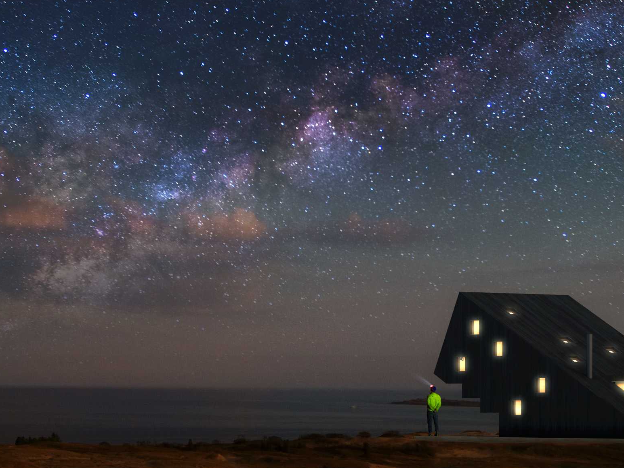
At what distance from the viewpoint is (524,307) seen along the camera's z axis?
3601cm

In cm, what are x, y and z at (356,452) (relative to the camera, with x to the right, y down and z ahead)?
(138, 677, 2759)

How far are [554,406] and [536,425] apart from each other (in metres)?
1.02

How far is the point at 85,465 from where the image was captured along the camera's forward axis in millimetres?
21251

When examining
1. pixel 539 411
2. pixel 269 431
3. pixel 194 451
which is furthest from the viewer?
pixel 269 431

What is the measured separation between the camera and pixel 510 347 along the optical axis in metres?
33.6

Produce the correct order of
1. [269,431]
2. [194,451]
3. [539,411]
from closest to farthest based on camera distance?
[194,451], [539,411], [269,431]

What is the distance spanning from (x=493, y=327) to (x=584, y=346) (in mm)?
3437

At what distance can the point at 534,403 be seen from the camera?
32554mm

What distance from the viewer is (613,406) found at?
30.6 meters

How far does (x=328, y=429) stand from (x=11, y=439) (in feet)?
93.9

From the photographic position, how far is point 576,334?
34.8 m

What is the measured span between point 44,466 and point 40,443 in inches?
320

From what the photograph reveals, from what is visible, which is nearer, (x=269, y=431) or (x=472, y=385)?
(x=472, y=385)

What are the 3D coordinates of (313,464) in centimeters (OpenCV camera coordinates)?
(3, 618, 2378)

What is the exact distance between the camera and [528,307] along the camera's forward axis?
3621 centimetres

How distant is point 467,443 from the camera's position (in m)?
30.3

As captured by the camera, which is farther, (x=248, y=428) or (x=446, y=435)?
(x=248, y=428)

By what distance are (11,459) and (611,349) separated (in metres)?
22.8

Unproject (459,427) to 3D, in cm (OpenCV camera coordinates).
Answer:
(1143, 1518, 6989)

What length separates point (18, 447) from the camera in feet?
83.9

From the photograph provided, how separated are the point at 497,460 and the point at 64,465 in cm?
1215

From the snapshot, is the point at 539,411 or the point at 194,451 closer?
the point at 194,451
